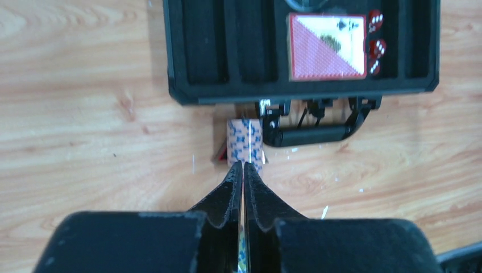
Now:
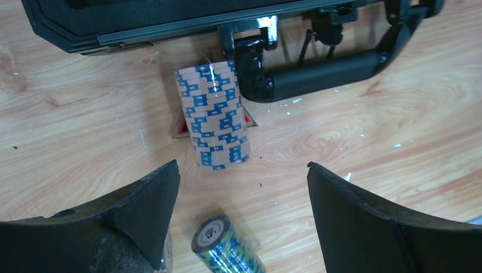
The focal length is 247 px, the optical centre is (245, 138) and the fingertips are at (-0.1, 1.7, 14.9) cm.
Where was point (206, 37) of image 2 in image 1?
[243, 104]
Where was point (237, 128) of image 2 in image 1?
[258, 160]
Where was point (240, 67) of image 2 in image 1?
[265, 123]
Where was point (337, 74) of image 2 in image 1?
[321, 136]
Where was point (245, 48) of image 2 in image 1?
[270, 114]
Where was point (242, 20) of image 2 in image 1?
[271, 99]
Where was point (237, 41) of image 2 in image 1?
[267, 110]
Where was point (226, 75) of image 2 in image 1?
[257, 127]
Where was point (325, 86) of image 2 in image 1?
[313, 142]
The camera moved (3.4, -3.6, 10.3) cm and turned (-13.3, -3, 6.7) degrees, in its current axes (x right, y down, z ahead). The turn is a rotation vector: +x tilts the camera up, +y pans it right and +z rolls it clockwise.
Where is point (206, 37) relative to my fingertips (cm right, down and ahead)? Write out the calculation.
Match in image 1: (243, 104)
Lens distortion: small
Corrected for the turn = (243, 104) rotated by (13.3, 3, -6.7) degrees = (249, 42)
Disparity in x = 249 − 206 = 43 px
Pixels from centre = 249 − 245 = 4 px
Depth = (focal length × move right − pixels from centre × move ahead) / disparity = (247 × 3.4 − 4 × 10.3) / 43 = (839.8 − 41.2) / 43 = 798.6 / 43 = 18.6 cm
Right of the camera = (x − centre x) × depth / focal length = (206 − 245) × 18.6 / 247 = -2.9 cm
Down from the camera = (y − centre y) × depth / focal length = (37 − 138) × 18.6 / 247 = -7.6 cm
Offset = (right, down, depth) − fingertips = (-2.9, -7.6, 18.6) − (-0.1, 1.7, 14.9) = (-2.8, -9.3, 3.7) cm
Between the fingers? no
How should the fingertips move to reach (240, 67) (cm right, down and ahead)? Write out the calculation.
Match in image 1: (265, 123)
Lens distortion: small
Corrected for the turn = (265, 123) rotated by (13.3, 3, -6.7) degrees = (274, 60)
Disparity in x = 274 − 240 = 34 px
Pixels from centre = 274 − 245 = 29 px
Depth = (focal length × move right − pixels from centre × move ahead) / disparity = (247 × 3.4 − 29 × 10.3) / 34 = (839.8 − 298.7) / 34 = 541.1 / 34 = 15.9 cm
Right of the camera = (x − centre x) × depth / focal length = (240 − 245) × 15.9 / 247 = -0.3 cm
Down from the camera = (y − centre y) × depth / focal length = (67 − 138) × 15.9 / 247 = -4.6 cm
Offset = (right, down, depth) − fingertips = (-0.3, -4.6, 15.9) − (-0.1, 1.7, 14.9) = (-0.2, -6.3, 1.0) cm
Between the fingers? no
